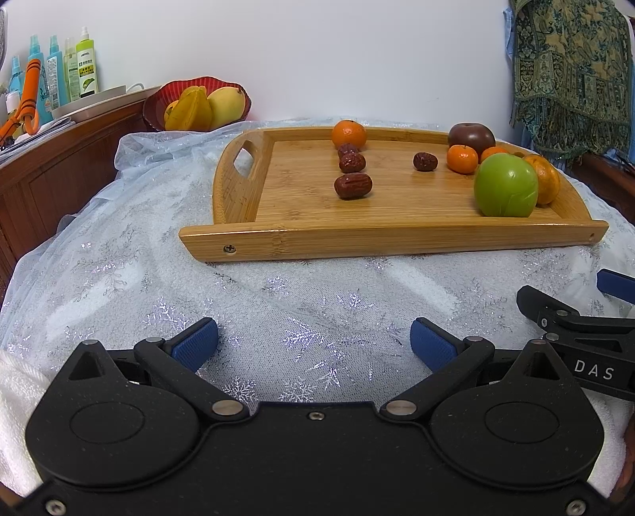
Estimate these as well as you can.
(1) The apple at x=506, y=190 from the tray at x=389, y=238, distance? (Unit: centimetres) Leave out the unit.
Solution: 10.5
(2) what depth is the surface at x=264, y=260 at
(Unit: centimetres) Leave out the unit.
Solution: 19.4
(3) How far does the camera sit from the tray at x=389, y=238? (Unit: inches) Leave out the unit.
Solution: 7.2
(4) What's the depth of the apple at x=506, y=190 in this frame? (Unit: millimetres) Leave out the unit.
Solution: 189
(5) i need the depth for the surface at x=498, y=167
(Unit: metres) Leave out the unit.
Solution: 0.194
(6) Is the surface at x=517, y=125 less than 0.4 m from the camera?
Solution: nope
